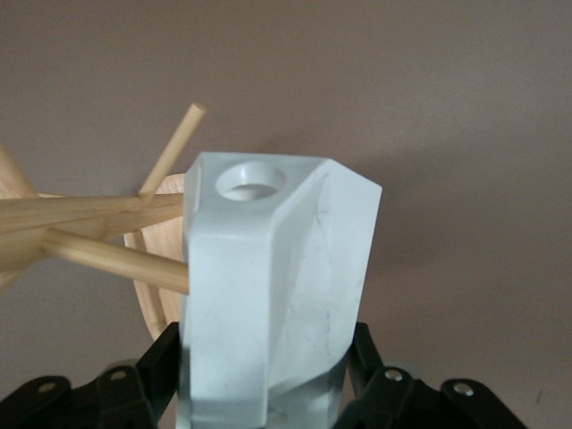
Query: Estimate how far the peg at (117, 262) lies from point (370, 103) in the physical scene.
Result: Roughly 342 mm.
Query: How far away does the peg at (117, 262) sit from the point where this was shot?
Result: Depth: 112 mm.
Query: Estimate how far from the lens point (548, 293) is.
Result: I'd estimate 422 mm.
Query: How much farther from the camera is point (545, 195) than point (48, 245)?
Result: Looks like 293 mm.
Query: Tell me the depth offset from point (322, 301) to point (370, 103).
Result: Approximately 261 mm.
